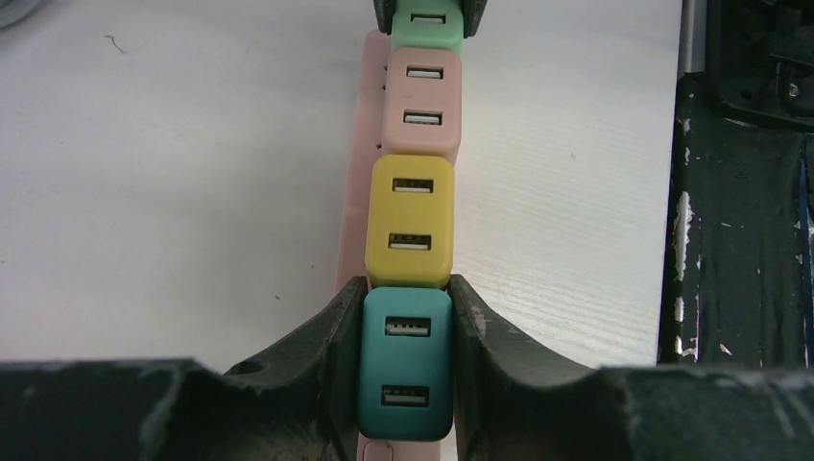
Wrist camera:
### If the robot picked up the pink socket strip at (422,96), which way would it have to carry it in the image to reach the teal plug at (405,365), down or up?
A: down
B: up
A

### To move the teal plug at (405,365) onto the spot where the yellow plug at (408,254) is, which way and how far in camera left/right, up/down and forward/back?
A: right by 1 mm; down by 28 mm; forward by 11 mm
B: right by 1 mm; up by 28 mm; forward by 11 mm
B

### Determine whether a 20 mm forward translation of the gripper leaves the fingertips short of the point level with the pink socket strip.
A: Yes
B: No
A

